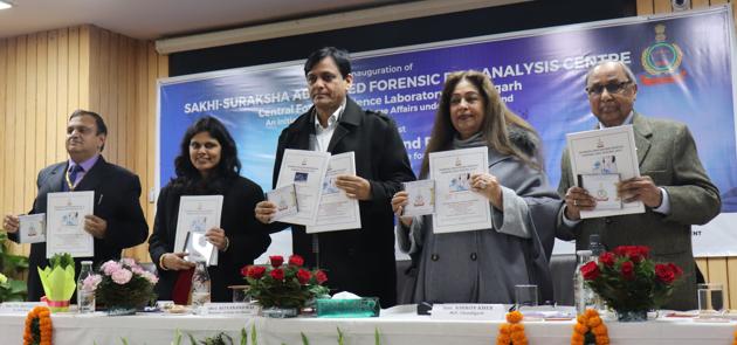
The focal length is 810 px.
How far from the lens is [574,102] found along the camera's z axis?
17.9 ft

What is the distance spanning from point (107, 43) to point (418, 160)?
2865 mm

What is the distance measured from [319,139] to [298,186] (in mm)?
374

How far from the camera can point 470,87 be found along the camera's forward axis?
3.16 meters

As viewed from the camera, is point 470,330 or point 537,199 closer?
point 470,330

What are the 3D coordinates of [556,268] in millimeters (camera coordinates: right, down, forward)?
(961, 491, 4156)

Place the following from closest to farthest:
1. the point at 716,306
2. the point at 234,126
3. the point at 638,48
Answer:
the point at 716,306, the point at 638,48, the point at 234,126

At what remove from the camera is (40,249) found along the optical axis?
418 centimetres

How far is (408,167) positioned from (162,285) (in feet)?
4.09

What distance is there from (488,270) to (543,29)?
119 inches

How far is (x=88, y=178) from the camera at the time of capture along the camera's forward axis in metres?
4.12

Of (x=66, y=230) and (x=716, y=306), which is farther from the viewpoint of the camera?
(x=66, y=230)

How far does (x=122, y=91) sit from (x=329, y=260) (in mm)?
4076

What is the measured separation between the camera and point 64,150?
21.8ft

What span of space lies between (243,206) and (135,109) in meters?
3.71

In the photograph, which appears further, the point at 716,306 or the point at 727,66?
the point at 727,66

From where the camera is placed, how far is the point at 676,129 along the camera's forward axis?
9.66 feet

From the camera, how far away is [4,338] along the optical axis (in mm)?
3143

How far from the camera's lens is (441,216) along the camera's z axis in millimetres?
2957

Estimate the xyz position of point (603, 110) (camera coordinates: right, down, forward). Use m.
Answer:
(0.88, -0.23, 3.03)

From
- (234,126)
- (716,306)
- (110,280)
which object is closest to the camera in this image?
(716,306)

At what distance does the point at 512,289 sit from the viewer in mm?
2945

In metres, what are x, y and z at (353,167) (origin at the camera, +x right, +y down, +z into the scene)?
(-0.06, -0.02, 3.28)
